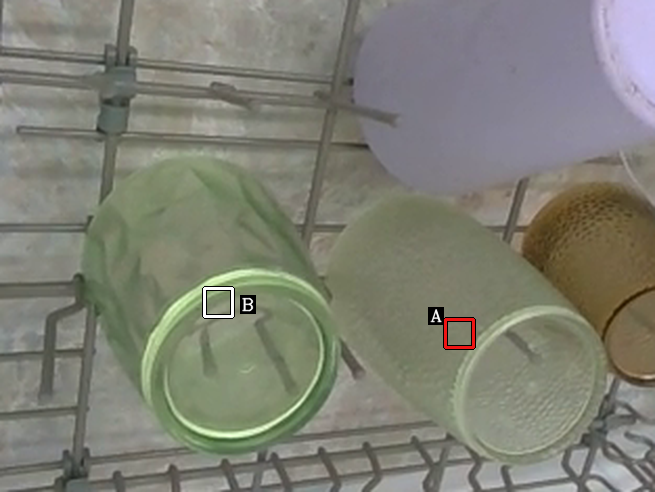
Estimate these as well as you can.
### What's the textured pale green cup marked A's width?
67 mm

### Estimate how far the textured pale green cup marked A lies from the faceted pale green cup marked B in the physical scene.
83 mm

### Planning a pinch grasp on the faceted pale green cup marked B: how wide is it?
70 mm

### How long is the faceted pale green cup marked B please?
112 mm

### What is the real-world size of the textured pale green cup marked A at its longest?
127 mm

